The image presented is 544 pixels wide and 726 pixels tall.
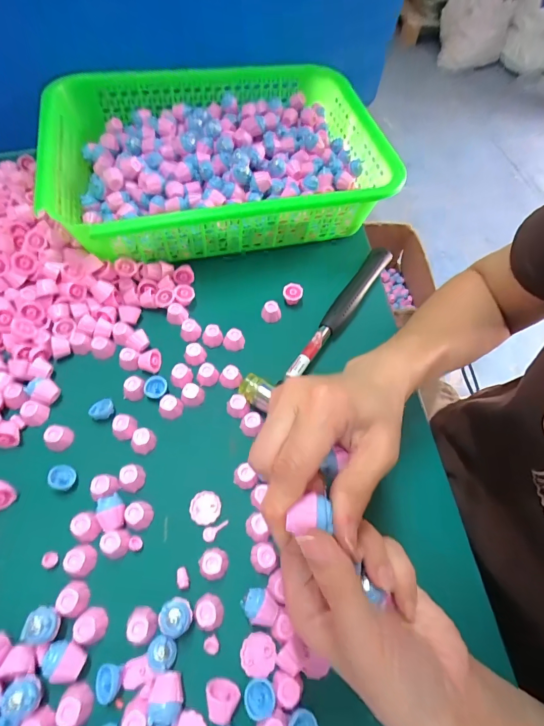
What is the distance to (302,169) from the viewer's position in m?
0.423

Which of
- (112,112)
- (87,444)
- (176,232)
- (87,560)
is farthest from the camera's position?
(112,112)

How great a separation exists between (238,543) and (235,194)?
334 mm

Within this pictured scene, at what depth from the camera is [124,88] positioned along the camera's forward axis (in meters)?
0.441

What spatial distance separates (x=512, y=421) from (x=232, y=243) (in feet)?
0.995

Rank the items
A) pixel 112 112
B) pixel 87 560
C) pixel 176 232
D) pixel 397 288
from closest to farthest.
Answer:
pixel 87 560 < pixel 176 232 < pixel 112 112 < pixel 397 288

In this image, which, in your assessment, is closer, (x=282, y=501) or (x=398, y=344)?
(x=282, y=501)

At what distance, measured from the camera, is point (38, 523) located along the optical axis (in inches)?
11.15

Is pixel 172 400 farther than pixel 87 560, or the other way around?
pixel 172 400

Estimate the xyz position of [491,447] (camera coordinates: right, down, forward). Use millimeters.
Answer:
(166, 63, 280)

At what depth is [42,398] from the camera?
317 millimetres

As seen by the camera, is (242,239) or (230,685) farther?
(242,239)

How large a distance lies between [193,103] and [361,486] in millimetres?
514

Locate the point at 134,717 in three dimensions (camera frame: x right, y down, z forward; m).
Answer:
(-0.081, 0.209, 0.219)

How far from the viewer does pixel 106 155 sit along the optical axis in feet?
1.415

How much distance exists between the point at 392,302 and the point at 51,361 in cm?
82.6

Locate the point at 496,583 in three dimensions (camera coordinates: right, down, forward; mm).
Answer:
(167, 164, 276)

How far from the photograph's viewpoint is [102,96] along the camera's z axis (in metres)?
0.445

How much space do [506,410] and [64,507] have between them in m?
0.334

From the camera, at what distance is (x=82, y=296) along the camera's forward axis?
1.179 feet

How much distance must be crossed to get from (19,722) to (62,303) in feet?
0.998

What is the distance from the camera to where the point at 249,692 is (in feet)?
0.762

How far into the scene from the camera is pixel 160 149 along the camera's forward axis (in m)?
0.427
